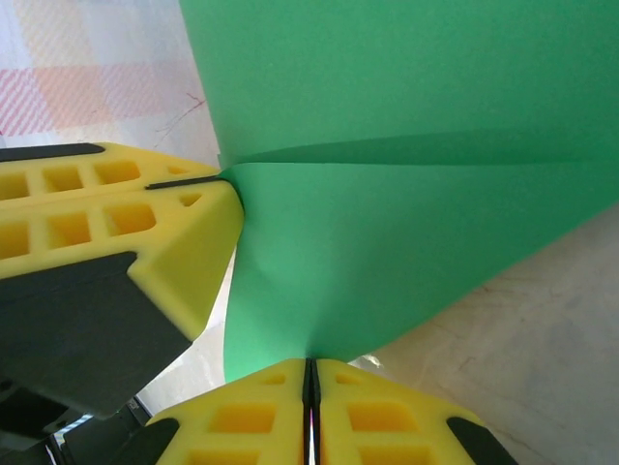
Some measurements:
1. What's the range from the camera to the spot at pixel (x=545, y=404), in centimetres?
About 6.3 cm.
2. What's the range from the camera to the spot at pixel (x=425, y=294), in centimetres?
About 7.0 cm.
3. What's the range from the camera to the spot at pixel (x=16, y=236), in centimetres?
About 7.7 cm.
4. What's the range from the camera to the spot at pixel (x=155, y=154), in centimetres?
About 10.4 cm.
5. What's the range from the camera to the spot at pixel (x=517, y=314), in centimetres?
About 6.1 cm.
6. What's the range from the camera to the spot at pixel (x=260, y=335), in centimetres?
About 10.7 cm.
